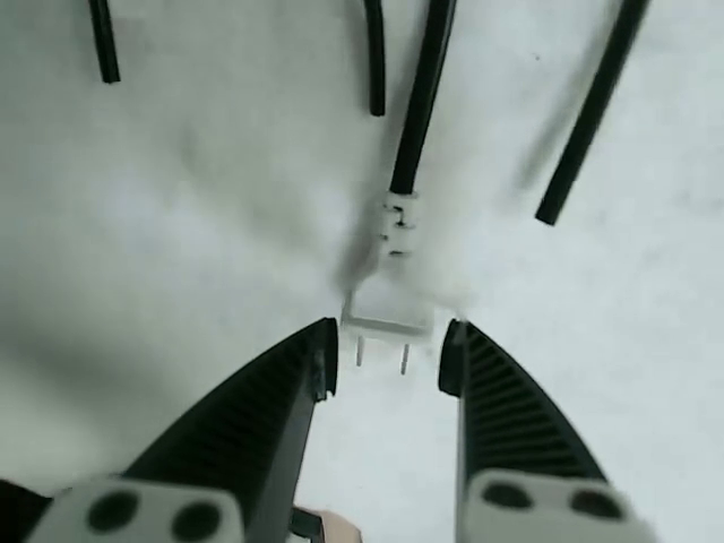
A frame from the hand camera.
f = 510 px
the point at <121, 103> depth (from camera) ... 0.121 m
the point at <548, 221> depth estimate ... 0.120 m
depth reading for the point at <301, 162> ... 0.125 m
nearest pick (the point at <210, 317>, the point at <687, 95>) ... the point at <687, 95>
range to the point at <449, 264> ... 0.137 m
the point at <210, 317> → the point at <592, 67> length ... 0.117 m
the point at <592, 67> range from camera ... 0.111 m
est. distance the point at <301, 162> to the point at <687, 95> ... 0.088 m
